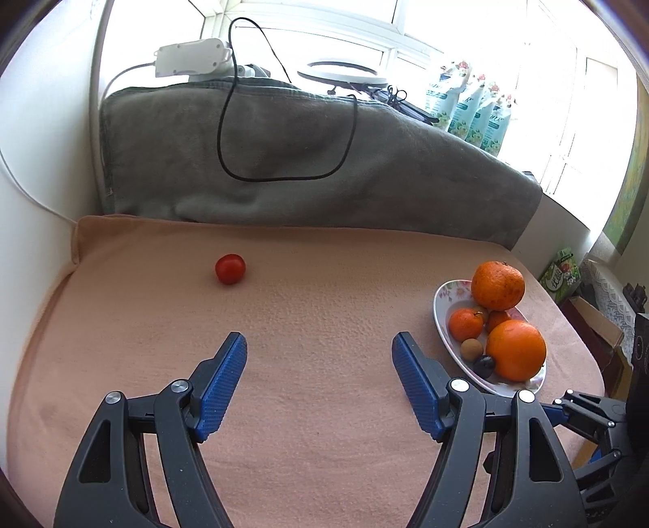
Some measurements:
Give a pixel on any cloth, and its distance along the optical axis in mm. If something is missing from the image, reply "NOT_FOUND".
Answer:
325,293, 272 millimetres
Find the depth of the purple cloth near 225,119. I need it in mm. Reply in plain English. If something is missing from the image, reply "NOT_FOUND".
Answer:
NOT_FOUND
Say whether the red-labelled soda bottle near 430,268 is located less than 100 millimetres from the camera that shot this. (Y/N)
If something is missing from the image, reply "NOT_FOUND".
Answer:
NOT_FOUND
